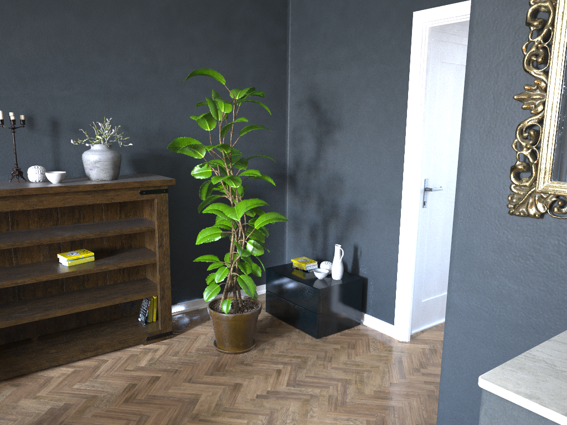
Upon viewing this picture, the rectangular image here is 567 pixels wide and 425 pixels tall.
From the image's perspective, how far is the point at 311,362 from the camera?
325cm

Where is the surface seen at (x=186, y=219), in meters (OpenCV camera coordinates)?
(-0.79, -0.01, 3.97)

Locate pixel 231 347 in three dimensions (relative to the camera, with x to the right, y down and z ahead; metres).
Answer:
(-0.36, 0.87, 3.35)

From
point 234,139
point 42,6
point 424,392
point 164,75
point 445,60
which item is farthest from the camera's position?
point 234,139

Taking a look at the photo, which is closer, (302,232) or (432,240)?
(432,240)

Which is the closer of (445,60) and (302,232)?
(445,60)

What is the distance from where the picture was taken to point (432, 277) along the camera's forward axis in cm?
379

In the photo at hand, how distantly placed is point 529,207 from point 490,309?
1.35ft

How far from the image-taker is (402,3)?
130 inches

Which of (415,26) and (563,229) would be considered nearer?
(563,229)

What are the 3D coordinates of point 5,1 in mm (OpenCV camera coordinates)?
(-1692, -1332, 2992)

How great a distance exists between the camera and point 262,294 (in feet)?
14.9

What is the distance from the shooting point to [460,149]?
5.93 feet

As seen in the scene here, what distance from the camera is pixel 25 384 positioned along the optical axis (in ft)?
9.60

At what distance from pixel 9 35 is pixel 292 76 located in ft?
7.18

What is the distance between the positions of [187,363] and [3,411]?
3.45 feet

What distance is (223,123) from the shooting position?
13.2 ft

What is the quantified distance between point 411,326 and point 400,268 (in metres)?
0.49

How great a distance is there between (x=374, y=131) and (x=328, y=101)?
0.56 metres

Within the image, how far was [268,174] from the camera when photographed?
173 inches

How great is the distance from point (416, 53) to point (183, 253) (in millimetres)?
2308

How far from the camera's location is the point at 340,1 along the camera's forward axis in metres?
3.76

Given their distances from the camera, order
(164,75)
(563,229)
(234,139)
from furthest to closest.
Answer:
(234,139) → (164,75) → (563,229)
